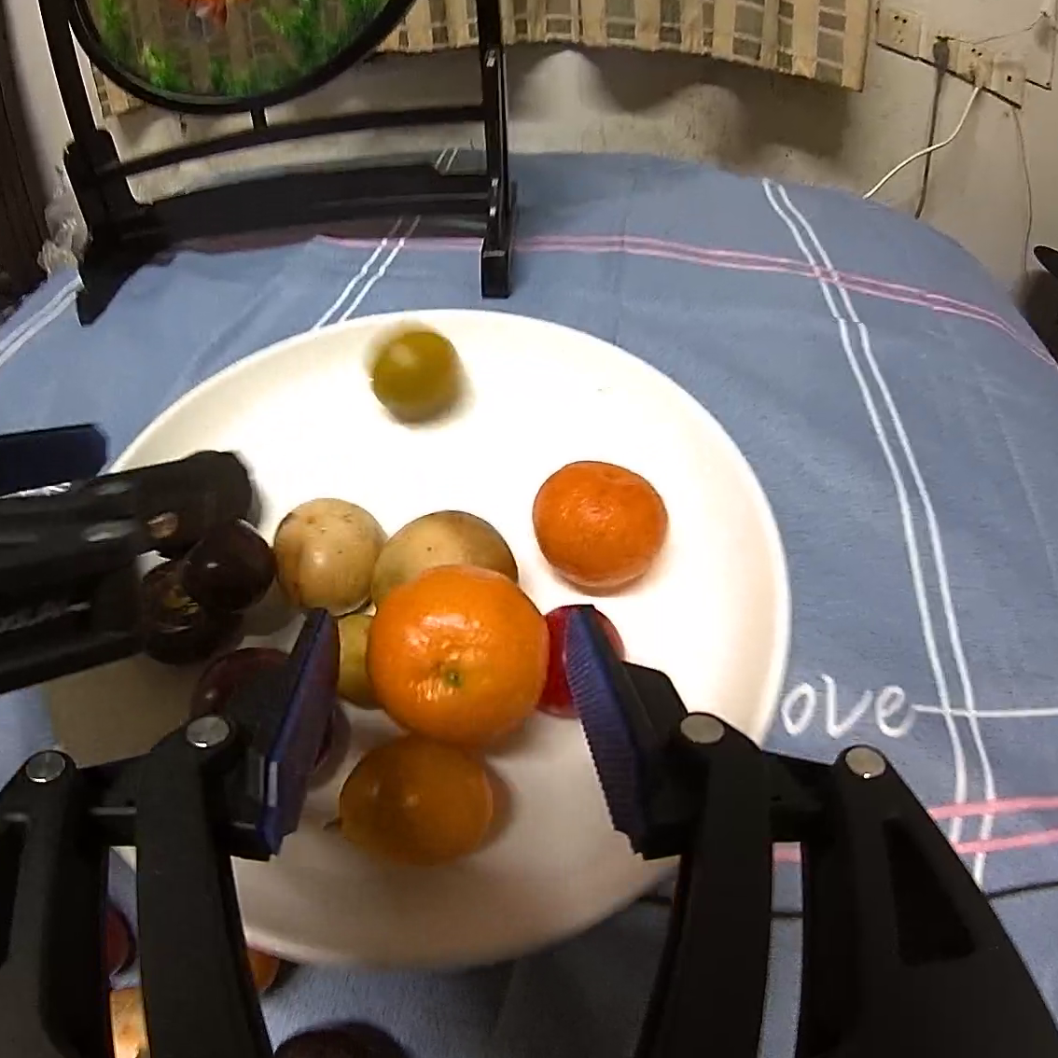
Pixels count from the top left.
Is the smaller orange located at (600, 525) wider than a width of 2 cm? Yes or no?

yes

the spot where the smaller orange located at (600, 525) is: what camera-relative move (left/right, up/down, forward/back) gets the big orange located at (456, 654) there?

right 4.3 cm, then up 2.5 cm, then forward 4.5 cm

